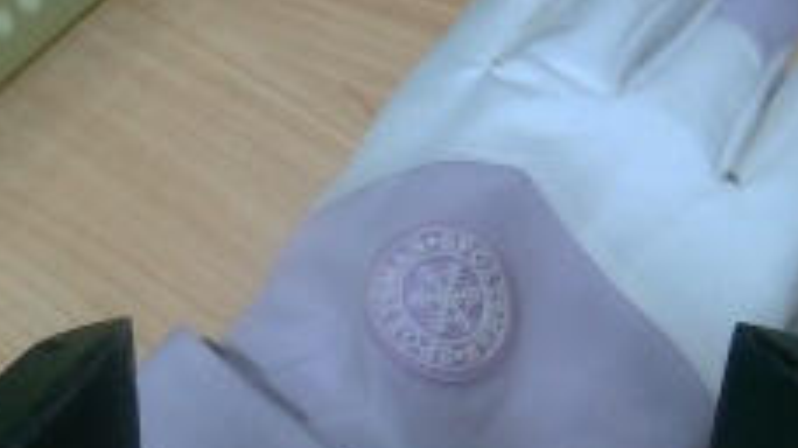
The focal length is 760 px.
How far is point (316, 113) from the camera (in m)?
0.271
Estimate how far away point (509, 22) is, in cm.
18.7
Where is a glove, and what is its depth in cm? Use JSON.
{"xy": [425, 446], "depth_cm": 13.4}
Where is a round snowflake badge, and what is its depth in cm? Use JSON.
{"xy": [439, 306], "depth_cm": 13.9}
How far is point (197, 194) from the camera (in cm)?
26.2
